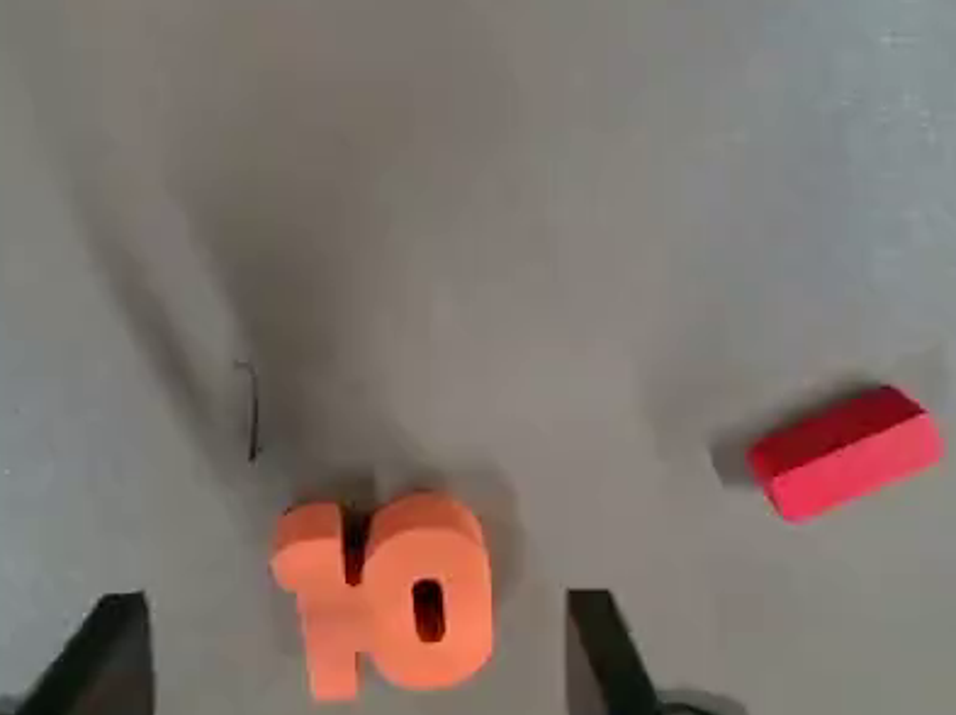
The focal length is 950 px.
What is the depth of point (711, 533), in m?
0.190
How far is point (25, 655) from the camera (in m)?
0.189
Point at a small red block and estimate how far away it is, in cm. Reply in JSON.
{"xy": [859, 446], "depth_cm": 17.2}
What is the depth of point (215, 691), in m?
0.195
